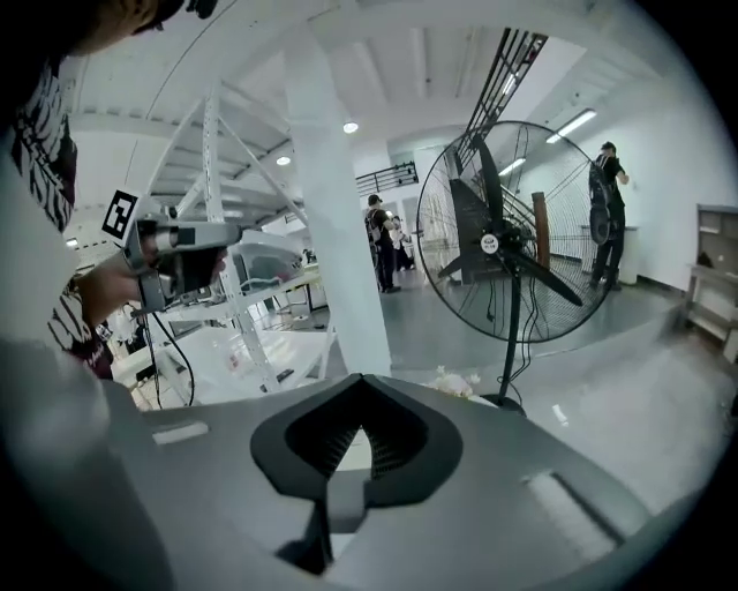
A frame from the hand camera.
How far off is the surface at <510, 299> from whoever took this picture? Report lengths in inches. Approx. 23.8 inches
Is the surface at <325, 348> further away from the camera than the surface at <280, 376>? Return a boolean. True
Is distance camera to the surface at <518, 289> smaller than 13 inches? Return a boolean. False
Of the surface at <266, 336> and the surface at <371, 286>, which sits deeper in the scene? The surface at <266, 336>
What is the depth value of the surface at <465, 309>? Report lengths in inches. Approx. 28.7 inches
